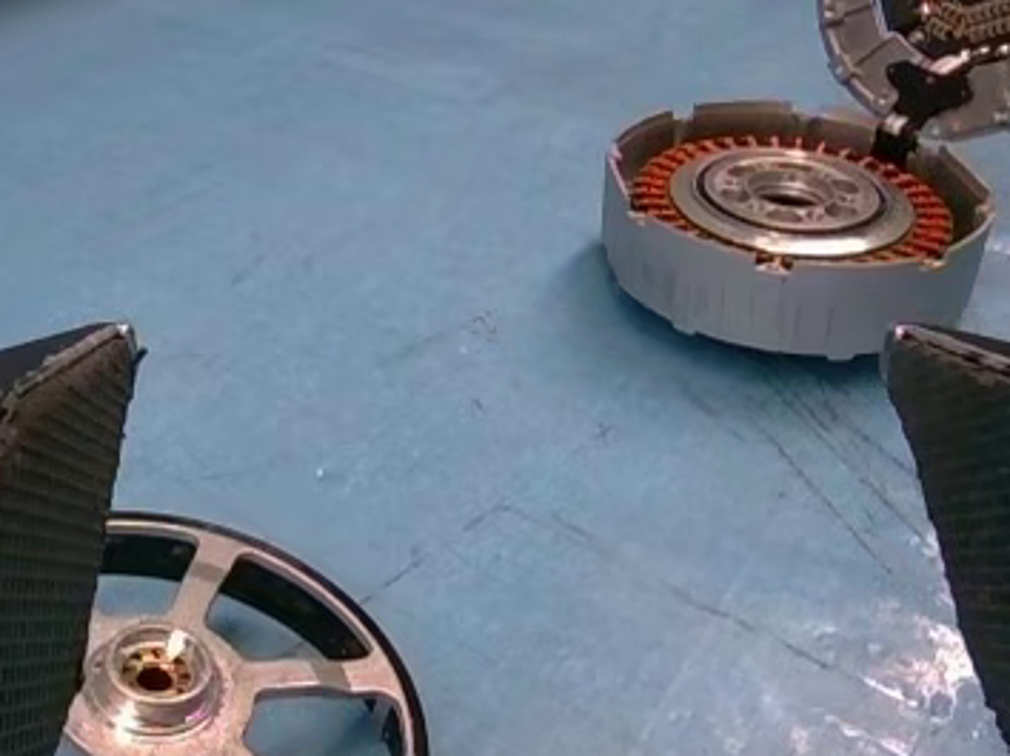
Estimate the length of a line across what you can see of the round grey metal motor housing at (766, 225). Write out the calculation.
Physical size ≈ 8.8 cm
Edges: (603, 200), (981, 258)
Size in the image = √((981 − 603)² + (258 − 200)²) = 382 px
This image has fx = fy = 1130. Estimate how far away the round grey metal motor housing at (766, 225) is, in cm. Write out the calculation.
Depth = focal length × physical size / size in the image = 1130 × 8.8 / 382 = 26.0 cm
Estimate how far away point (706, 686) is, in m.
0.192
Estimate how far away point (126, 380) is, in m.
0.105
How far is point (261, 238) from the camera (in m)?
0.325
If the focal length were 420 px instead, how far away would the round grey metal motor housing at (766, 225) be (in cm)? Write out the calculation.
Depth = focal length × physical size / size in the image = 420 × 8.8 / 382 = 9.7 cm
